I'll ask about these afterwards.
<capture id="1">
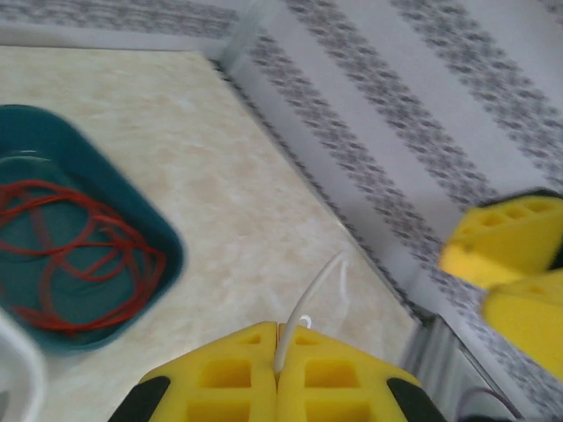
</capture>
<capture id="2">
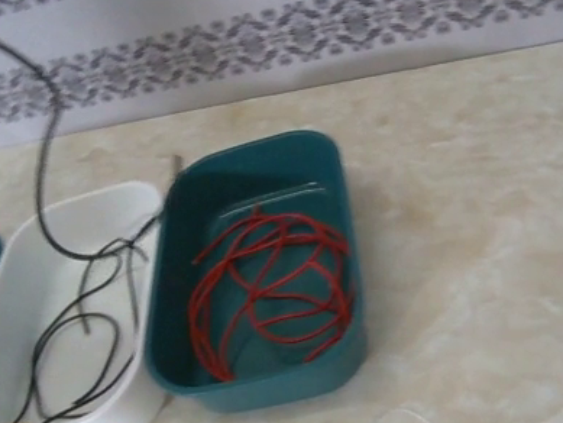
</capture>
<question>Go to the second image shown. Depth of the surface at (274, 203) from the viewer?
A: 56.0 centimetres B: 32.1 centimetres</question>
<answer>A</answer>
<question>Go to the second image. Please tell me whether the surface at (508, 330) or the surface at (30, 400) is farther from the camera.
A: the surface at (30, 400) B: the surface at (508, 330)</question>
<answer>A</answer>
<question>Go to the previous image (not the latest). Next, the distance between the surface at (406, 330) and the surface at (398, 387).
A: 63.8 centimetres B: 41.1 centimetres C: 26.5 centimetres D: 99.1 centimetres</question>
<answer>A</answer>
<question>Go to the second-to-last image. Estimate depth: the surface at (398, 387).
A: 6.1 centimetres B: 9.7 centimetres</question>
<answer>A</answer>
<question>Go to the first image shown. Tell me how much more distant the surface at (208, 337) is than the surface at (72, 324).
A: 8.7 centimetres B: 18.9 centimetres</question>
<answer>A</answer>
